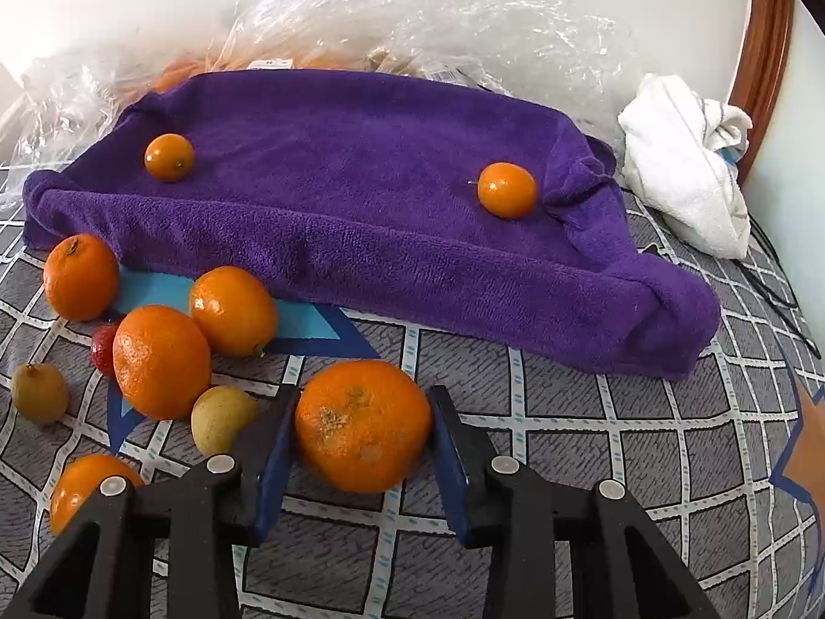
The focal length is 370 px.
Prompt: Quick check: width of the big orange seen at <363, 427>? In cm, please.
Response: 3.8 centimetres

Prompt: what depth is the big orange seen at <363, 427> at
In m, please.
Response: 0.092 metres

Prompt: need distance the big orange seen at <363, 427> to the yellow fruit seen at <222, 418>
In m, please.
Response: 0.044 metres

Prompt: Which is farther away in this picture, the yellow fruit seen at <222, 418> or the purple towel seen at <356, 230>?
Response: the purple towel

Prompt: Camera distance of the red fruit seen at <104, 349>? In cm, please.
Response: 11.4 centimetres

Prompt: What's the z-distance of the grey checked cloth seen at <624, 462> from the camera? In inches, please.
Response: 4.1 inches

